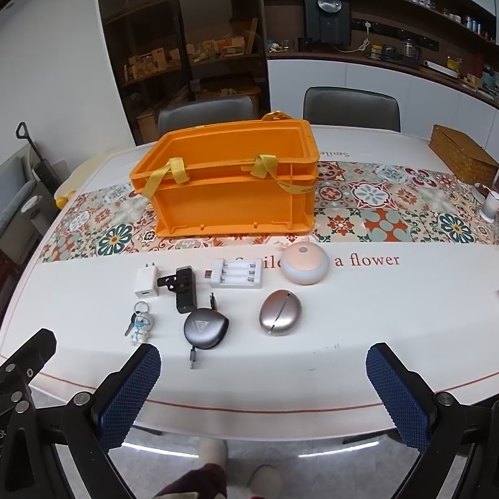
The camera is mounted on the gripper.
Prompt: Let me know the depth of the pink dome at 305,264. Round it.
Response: 14 inches.

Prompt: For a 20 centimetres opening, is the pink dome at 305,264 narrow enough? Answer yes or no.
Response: Yes.

